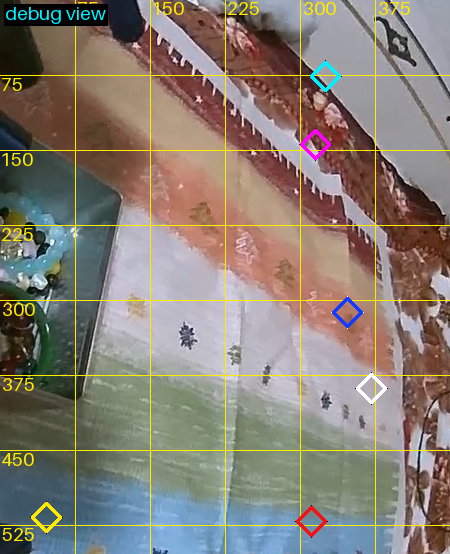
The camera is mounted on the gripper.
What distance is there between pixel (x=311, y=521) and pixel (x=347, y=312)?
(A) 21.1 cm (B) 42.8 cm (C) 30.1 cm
C
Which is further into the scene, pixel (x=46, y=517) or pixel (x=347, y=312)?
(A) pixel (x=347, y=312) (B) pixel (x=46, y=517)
A
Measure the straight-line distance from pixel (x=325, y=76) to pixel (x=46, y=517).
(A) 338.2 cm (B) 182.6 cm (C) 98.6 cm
C
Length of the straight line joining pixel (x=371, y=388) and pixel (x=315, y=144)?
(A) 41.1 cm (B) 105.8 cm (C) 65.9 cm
A
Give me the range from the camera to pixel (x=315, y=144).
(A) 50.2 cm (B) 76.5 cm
B
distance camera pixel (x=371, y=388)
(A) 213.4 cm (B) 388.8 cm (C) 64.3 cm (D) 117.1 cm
C
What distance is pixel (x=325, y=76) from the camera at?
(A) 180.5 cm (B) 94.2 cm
B
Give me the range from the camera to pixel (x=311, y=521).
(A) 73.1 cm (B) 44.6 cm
B
